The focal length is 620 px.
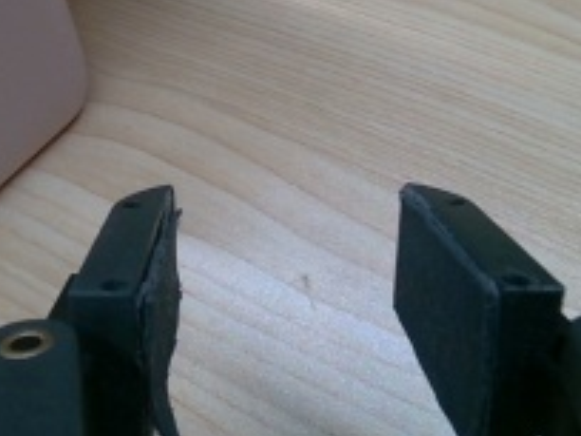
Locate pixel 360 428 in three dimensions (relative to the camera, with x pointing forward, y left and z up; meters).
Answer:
(0.139, -0.015, -0.046)

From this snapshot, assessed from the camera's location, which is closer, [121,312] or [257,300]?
[121,312]

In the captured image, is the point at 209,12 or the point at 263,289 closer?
the point at 263,289

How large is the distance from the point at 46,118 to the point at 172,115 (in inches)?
1.51

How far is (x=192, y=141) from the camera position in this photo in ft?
0.613

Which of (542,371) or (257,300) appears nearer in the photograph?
(542,371)

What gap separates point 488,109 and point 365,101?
0.120 ft

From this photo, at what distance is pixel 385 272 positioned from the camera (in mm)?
161

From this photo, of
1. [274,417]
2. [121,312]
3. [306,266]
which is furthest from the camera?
[306,266]

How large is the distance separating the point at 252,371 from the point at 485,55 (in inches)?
5.08

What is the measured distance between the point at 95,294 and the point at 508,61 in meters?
0.173

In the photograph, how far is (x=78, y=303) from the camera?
70mm

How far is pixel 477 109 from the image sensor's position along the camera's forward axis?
0.629 feet

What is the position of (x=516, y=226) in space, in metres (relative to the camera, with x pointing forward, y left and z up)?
(0.168, -0.059, -0.002)

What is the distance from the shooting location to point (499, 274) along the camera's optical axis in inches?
2.95

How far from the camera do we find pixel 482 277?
0.075m

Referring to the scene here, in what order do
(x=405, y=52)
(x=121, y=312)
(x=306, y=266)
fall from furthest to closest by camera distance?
(x=405, y=52) > (x=306, y=266) > (x=121, y=312)

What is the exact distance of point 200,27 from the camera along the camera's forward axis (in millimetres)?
217

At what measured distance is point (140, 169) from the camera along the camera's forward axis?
0.181 m

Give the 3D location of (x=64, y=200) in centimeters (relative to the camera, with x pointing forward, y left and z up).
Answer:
(17.5, 6.6, 0.5)

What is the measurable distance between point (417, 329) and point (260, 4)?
0.523 feet

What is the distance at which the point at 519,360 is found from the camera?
0.248ft

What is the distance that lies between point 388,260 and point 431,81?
2.69 inches
